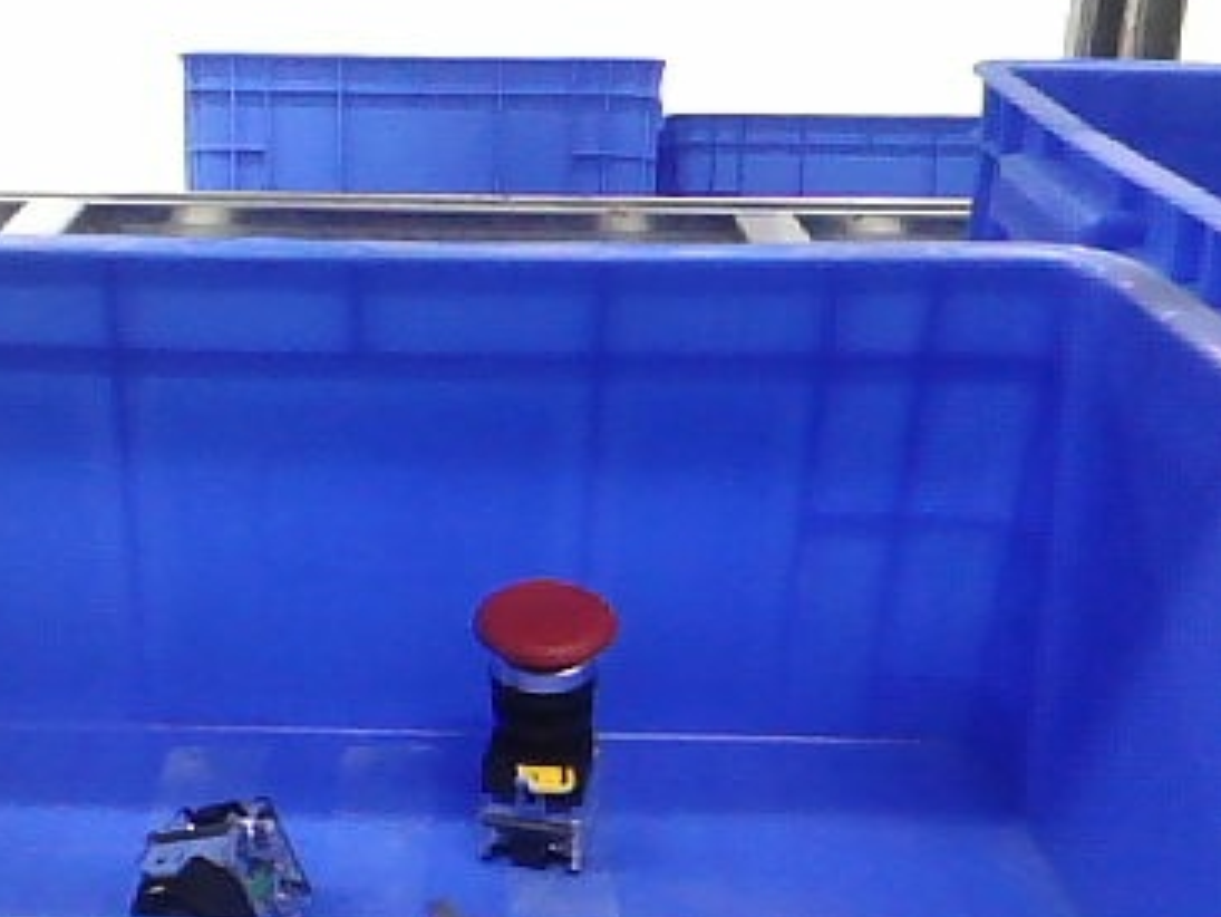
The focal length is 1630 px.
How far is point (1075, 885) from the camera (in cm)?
43.0
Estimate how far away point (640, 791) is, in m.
0.480
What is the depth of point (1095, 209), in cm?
55.5
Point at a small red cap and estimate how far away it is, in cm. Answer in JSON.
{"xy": [540, 627], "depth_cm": 42.3}
